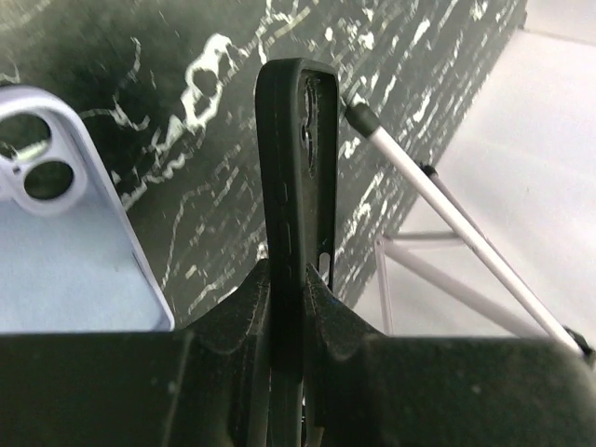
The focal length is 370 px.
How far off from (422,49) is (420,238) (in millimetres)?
250

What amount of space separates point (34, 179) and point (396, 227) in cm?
58.9

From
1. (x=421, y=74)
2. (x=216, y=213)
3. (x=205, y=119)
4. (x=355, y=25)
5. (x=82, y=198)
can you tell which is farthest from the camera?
(x=421, y=74)

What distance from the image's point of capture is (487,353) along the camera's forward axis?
3.3 centimetres

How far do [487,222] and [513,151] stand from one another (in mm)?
137

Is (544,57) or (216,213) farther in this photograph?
(544,57)

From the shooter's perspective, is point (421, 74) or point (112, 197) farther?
point (421, 74)

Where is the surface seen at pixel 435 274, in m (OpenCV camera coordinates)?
(0.163, 0.054, 0.412)

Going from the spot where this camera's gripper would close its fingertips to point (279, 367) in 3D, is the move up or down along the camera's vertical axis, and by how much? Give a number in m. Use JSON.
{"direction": "down", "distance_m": 0.025}

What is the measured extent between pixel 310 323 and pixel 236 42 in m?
0.136

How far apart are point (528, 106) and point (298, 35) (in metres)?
0.632

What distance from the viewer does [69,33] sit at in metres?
0.111

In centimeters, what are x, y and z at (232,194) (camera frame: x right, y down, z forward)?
(-3.5, -1.9, 21.6)

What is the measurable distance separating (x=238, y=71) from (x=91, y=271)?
0.114 m

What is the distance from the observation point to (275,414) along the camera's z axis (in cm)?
11.4

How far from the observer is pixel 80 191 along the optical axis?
0.445ft

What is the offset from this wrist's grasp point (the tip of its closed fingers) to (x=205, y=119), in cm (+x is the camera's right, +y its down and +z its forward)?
(-3.9, -6.9, 2.3)

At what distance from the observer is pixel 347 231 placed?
43.0 cm

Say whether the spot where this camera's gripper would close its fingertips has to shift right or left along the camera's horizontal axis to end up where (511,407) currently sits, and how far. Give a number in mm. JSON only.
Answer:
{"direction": "right", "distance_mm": 20}

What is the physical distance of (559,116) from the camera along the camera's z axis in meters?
0.627

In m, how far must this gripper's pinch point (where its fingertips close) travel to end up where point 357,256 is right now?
0.380

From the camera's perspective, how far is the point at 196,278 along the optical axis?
0.745 feet

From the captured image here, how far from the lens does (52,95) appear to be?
11.1 centimetres

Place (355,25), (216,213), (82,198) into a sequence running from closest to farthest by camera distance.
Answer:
(82,198) < (216,213) < (355,25)

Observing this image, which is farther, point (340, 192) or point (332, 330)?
point (340, 192)

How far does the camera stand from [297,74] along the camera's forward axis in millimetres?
97

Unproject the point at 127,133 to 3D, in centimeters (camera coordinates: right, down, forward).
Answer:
(-6.5, -3.7, 14.3)
